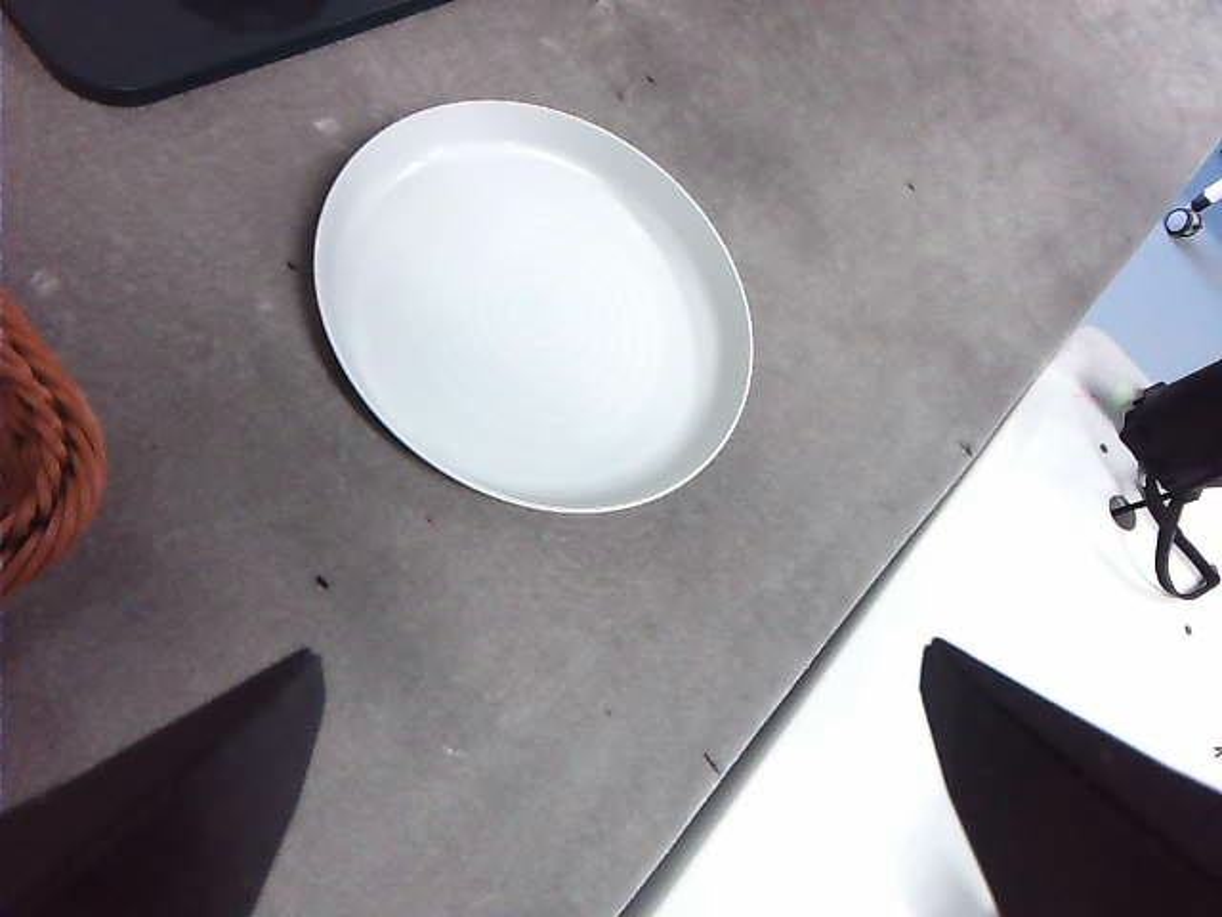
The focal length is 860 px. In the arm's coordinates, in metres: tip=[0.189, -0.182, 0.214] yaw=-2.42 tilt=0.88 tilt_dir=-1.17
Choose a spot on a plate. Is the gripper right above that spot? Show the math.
Plate: pixel (531, 300)
Spot straight below the gripper: (420, 797)
Gap right in the image ≈ 0.024 m
Gap up in the image ≈ 0.194 m
Image right, in the arm's axes = (cos(yaw), sin(yaw)) = (cos(-2.42), sin(-2.42)) = (-0.751, -0.661)
Image up, in the arm's axes = (-sin(yaw), cos(yaw)) = (0.661, -0.751)
Move = gap right * image right + gap up * image up = 0.024 * (-0.751, -0.661) + 0.194 * (0.661, -0.751) = (0.110, -0.162) m
Goal = tip + move = (0.189, -0.182) + (0.110, -0.162) = (0.299, -0.344) m
Distance to move = sqrt(0.110^2 + (-0.162)^2) = 0.196 m
Lined up (within 0.02 m)? 0.196 >= 0.02, so no
